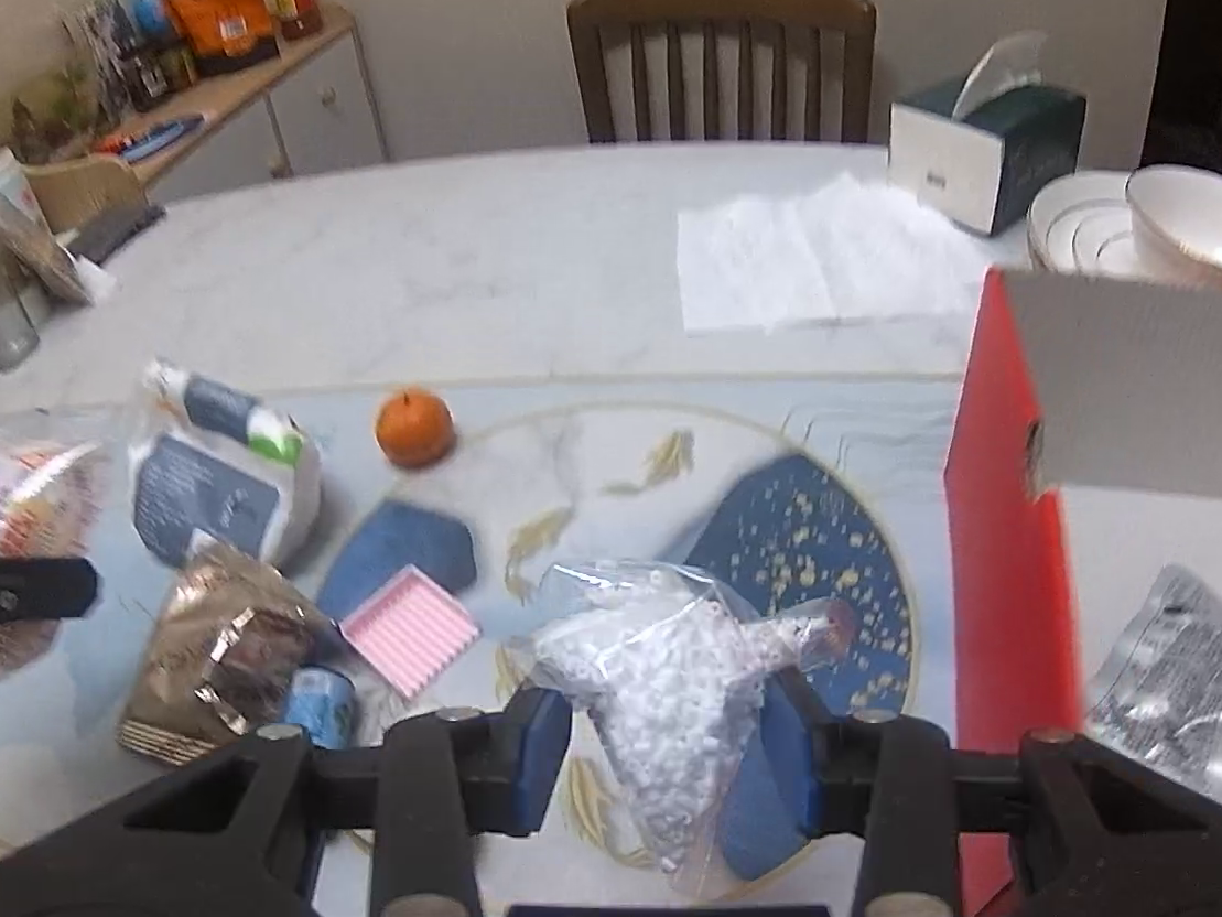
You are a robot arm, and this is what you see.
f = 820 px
(1) Trimming the picture strip by strip from its top, does the orange @ column 414, row 429 survive longer than the packet @ column 1174, row 688?
[1] no
[2] yes
Solution: 1
(2) Suppose the orange @ column 414, row 429 is rotated so it points at the packet @ column 1174, row 688. Does it then point left or right in the camera's view?
[1] right
[2] left
Solution: 1
(3) If a detector's box for the packet @ column 1174, row 688 landed squarely on the orange @ column 414, row 429, is the box displaced to the left or right of where it belongs?
[1] left
[2] right
Solution: 1
(4) Scanning the photo from top to bottom, do you reach the orange @ column 414, row 429 after the packet @ column 1174, row 688?
[1] yes
[2] no
Solution: 2
(5) Suppose someone insists the orange @ column 414, row 429 is not farther from the camera than the packet @ column 1174, row 688. Are they wrong or right?
[1] wrong
[2] right
Solution: 1
